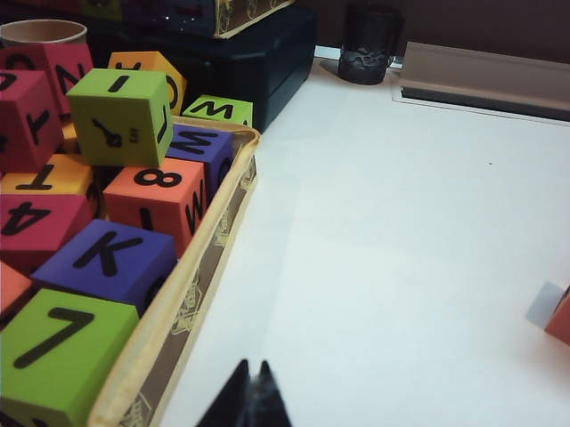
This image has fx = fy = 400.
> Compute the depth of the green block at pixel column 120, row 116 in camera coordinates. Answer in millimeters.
263 millimeters or so.
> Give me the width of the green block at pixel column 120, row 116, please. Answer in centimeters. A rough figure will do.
Roughly 7 centimeters.
